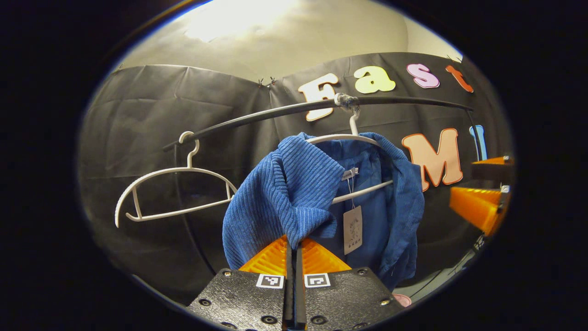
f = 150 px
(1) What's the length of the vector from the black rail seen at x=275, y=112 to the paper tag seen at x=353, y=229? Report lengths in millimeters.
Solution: About 244mm apart.
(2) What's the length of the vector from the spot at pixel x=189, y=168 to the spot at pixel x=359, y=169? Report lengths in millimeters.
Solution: About 330mm apart.
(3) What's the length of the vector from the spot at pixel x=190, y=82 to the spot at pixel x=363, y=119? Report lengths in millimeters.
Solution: About 946mm apart.
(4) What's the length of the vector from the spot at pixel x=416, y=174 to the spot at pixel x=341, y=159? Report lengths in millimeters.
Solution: About 141mm apart.
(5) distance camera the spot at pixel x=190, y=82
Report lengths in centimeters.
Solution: The spot at pixel x=190, y=82 sits about 51.1cm away.
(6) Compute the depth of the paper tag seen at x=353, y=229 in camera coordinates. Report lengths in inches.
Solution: It's roughly 7.6in from the lens.
